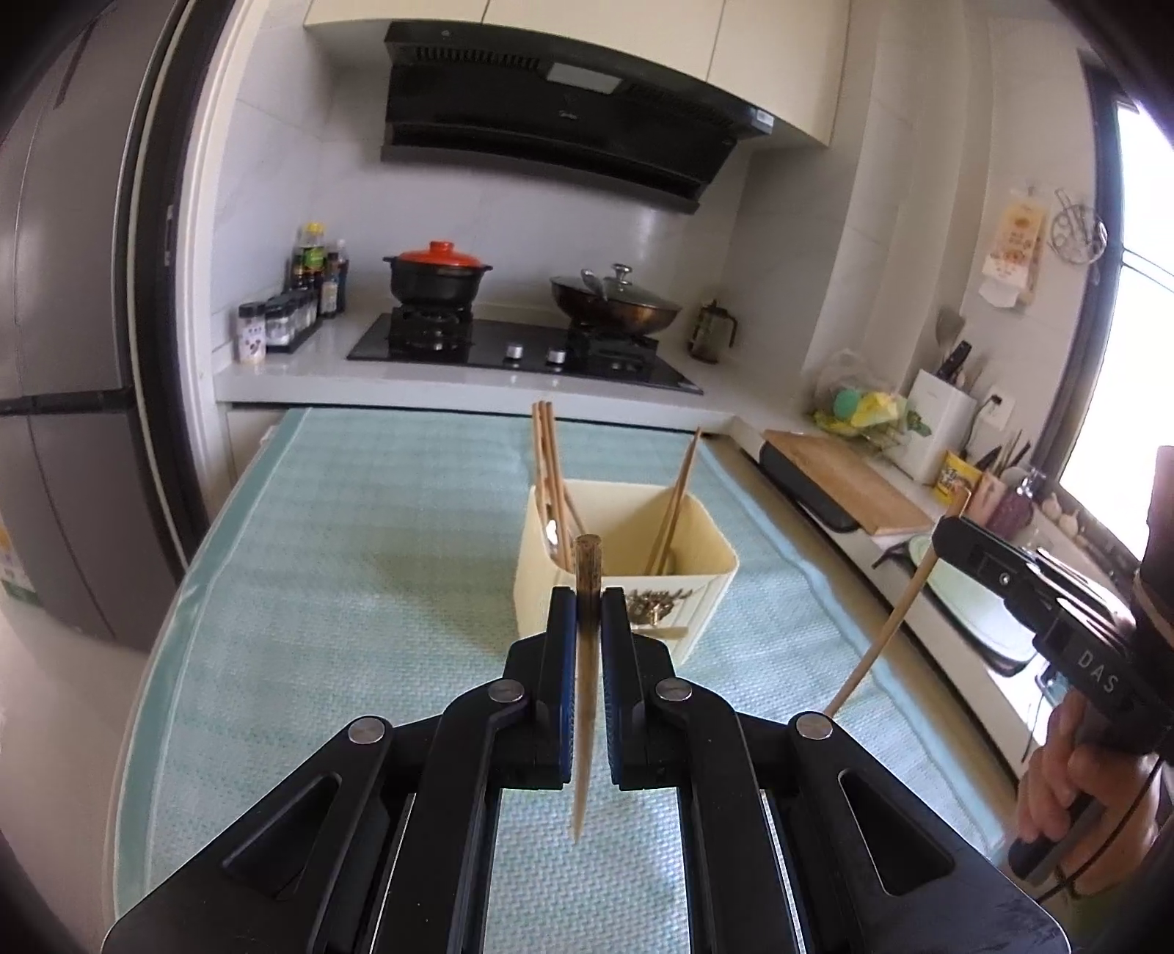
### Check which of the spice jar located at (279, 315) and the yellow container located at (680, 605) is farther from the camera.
The spice jar

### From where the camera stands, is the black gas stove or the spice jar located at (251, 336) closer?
The spice jar

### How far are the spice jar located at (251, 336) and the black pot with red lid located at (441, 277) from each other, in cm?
About 40.8 cm

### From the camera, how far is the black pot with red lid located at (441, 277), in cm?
About 84.3 cm

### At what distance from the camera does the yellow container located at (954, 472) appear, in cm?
About 78.9 cm

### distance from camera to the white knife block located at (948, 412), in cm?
About 77.6 cm

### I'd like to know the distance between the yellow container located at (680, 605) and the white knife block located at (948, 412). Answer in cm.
About 90.7 cm

